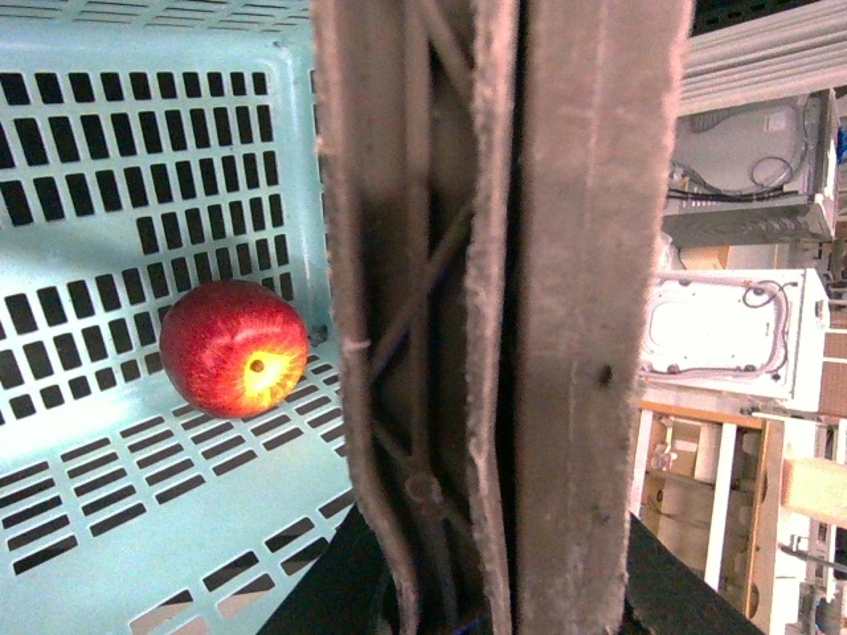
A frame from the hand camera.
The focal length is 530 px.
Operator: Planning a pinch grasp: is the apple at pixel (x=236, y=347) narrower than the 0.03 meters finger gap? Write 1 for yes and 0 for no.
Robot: 0
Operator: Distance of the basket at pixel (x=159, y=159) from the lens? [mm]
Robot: around 268 millimeters
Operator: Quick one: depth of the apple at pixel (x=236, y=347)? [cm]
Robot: around 25.5 centimeters
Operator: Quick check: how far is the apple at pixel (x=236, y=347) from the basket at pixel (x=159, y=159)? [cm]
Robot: around 10.6 centimeters
